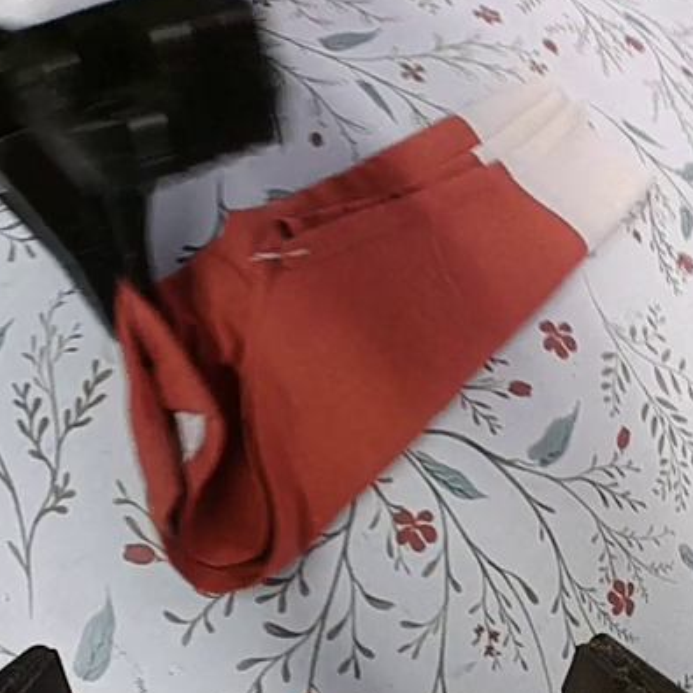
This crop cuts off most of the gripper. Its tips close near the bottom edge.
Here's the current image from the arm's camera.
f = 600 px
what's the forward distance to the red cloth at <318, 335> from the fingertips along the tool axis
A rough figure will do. 5 in.
